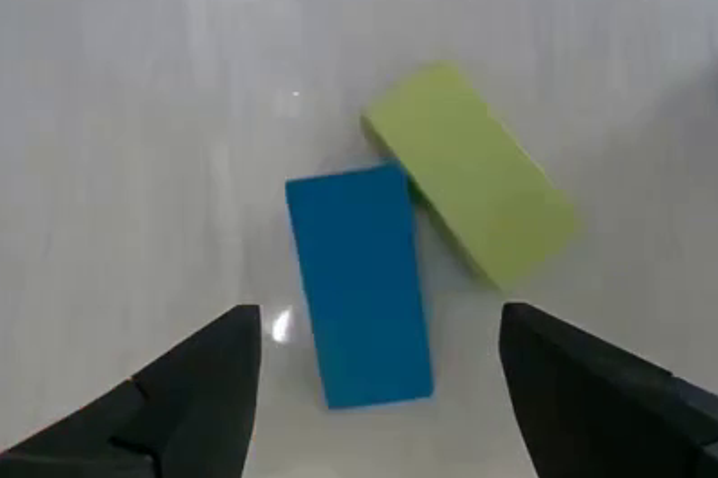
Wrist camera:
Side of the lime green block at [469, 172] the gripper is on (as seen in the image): left
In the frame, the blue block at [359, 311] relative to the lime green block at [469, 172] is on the left.
